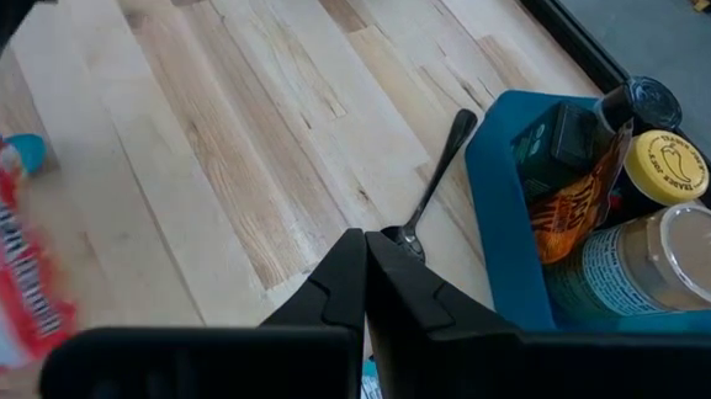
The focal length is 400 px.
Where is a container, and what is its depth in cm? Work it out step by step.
Location: (643, 269)
Edges: (631, 222), (638, 314)
Size in the image = sqrt((638 - 631)^2 + (314 - 222)^2) = 92 px
True size ≈ 5.6 cm
Depth = focal length * true size / size in the image = 400 * 5.6 / 92 = 24.3 cm
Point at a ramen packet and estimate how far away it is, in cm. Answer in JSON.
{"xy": [3, 313], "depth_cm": 16.5}
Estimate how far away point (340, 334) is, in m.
0.035
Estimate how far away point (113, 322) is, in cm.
25.3
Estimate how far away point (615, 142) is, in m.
0.251
